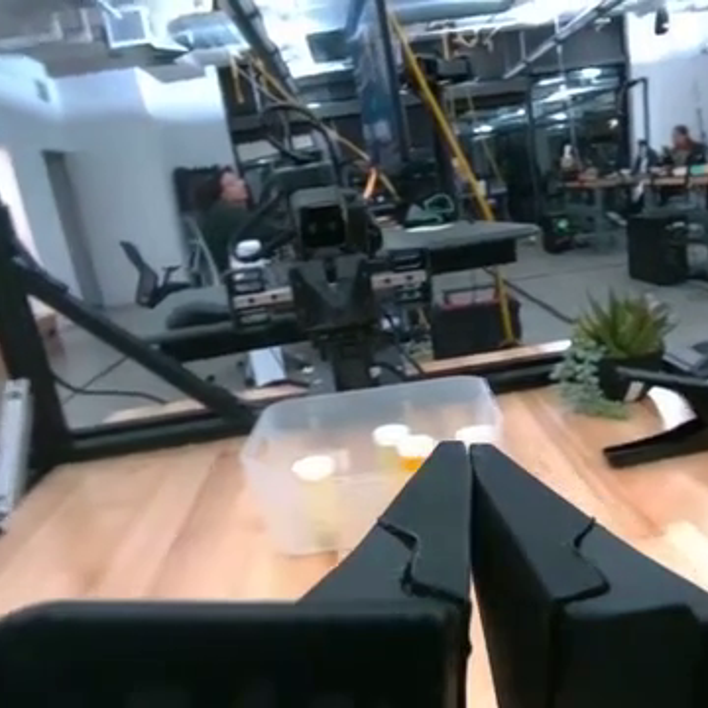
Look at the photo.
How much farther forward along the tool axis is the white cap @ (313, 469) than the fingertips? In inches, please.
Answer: About 12.3 inches, forward only.
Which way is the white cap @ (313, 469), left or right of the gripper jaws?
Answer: That's left.
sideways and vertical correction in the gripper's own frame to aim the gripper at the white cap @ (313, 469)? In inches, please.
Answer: Go 3.3 inches left and 7.2 inches down.
